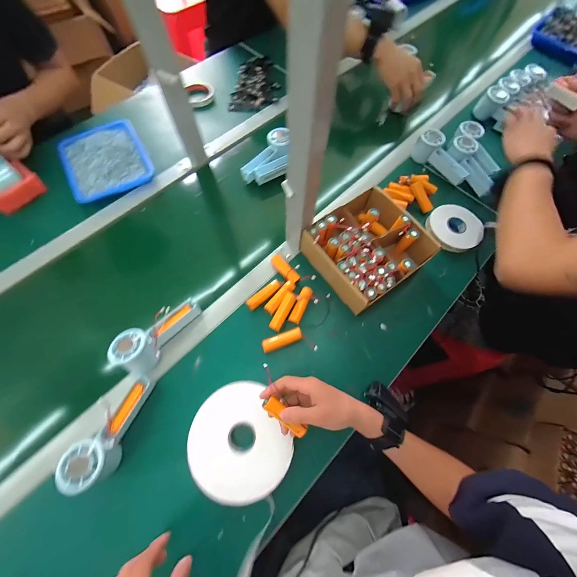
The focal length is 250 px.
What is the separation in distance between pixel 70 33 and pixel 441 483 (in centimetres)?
271.0

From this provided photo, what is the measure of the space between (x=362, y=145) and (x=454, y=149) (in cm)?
35.6

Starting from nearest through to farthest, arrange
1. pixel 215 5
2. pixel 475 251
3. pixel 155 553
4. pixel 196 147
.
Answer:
pixel 155 553 → pixel 475 251 → pixel 196 147 → pixel 215 5

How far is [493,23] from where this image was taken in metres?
1.442

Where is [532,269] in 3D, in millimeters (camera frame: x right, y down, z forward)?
(335, -27, 339)

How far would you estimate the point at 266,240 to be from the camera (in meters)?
1.083

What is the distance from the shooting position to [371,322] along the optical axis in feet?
1.569

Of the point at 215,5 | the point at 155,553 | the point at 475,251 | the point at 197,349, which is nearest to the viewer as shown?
the point at 155,553

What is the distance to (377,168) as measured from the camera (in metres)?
0.871

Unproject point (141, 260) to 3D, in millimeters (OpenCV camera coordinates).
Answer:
(-570, -109, 955)

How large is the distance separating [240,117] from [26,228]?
593 millimetres

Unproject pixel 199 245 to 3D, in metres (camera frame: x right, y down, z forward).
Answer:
(-0.383, -0.187, 1.067)

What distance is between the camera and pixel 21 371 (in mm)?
1323

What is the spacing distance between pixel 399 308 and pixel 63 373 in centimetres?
200.0

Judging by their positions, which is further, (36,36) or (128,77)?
(128,77)

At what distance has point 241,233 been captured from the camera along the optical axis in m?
1.047

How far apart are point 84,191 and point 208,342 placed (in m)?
0.451

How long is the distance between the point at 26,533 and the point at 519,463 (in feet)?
3.294

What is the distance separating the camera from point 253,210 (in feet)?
3.266

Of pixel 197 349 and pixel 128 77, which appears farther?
pixel 128 77

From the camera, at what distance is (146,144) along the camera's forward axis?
926 mm

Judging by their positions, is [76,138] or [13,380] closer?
[76,138]

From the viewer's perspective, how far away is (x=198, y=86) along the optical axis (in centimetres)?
68.5
